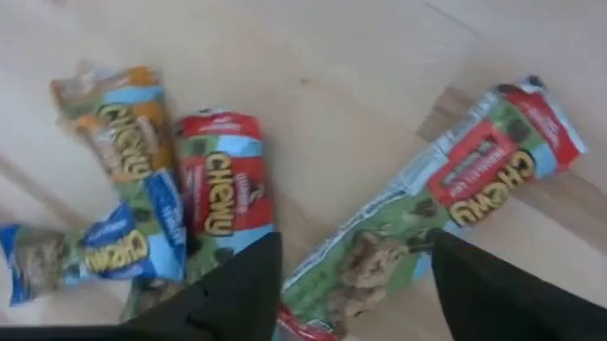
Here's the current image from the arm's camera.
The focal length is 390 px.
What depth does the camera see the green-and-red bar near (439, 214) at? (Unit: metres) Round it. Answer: 0.14 m.
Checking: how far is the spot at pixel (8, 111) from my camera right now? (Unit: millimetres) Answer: 209 mm.
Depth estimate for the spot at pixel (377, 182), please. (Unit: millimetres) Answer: 162 mm.
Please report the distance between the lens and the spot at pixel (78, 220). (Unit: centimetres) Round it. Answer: 21 cm.
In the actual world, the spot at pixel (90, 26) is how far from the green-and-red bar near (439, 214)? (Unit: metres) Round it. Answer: 0.18 m.
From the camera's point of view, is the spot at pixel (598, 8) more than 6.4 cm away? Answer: Yes.
